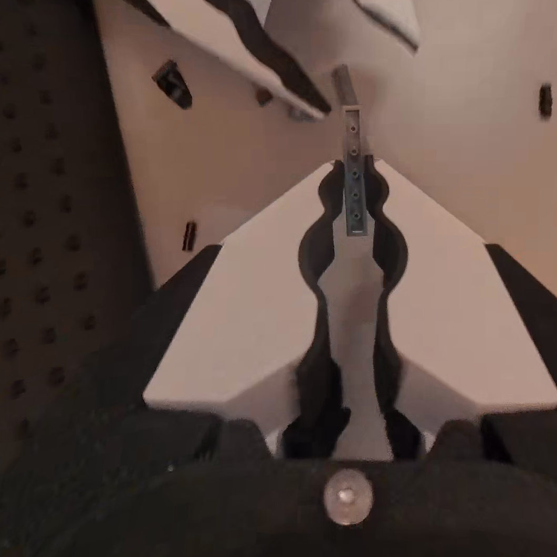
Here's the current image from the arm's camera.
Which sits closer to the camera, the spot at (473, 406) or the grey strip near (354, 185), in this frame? the spot at (473, 406)
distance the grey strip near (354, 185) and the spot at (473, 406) about 97 millimetres
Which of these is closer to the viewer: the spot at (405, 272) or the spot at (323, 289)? the spot at (405, 272)
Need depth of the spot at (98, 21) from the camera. about 266 millimetres
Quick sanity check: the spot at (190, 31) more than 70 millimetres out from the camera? yes
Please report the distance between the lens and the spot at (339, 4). about 213 millimetres
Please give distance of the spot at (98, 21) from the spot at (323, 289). about 220 millimetres
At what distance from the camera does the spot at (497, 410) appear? about 62 millimetres
